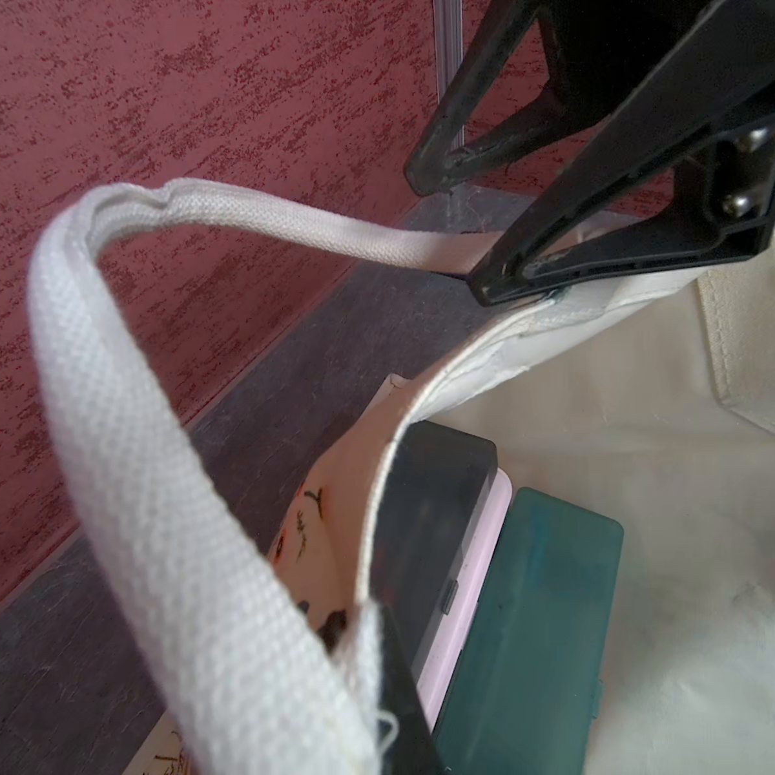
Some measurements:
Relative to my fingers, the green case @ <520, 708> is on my right.
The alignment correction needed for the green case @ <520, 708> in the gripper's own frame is 8.8 centimeters to the right and 16.5 centimeters down.
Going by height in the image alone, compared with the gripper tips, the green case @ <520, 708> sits lower.
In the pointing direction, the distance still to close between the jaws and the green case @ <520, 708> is 7.4 centimeters.
